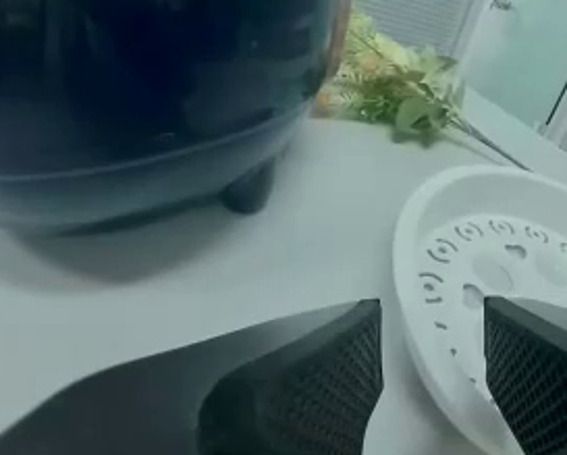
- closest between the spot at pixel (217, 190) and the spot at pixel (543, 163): The spot at pixel (217, 190)
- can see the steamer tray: Yes
